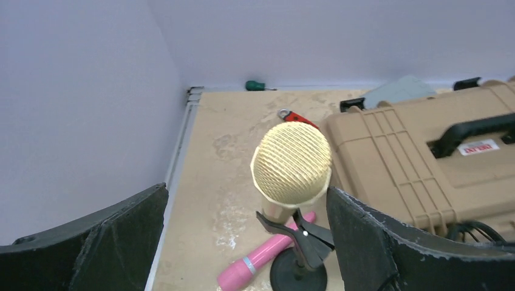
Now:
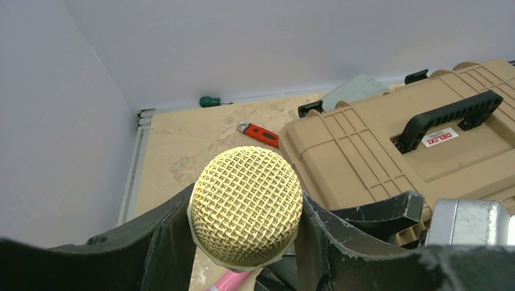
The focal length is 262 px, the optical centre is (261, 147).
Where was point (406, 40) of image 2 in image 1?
[463, 44]
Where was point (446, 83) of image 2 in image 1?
[496, 94]
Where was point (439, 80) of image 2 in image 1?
[490, 91]
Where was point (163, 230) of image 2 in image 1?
on the gripper
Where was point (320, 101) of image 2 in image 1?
[363, 98]
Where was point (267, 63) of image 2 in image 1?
[315, 55]
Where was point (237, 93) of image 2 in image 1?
[282, 81]
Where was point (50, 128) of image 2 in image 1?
[121, 96]
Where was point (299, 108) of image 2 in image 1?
[341, 102]
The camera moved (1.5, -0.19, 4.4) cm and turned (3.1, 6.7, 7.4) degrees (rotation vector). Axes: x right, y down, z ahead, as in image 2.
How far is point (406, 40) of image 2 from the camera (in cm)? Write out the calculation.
In image 1: (463, 44)
Lens distortion: small
With the camera's turn undone = (463, 44) rotated by (-3.1, -6.7, -7.4) degrees = (402, 46)
Parallax in y = 46 - 40 = 6 px, too small to triangulate
Estimated depth: about 67.8 cm
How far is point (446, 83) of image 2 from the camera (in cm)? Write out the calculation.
In image 1: (496, 94)
Lens distortion: small
With the camera's turn undone = (496, 94) rotated by (-3.1, -6.7, -7.4) degrees = (437, 88)
Parallax in x = 437 - 446 = -9 px, too small to triangulate
Estimated depth: about 43.9 cm
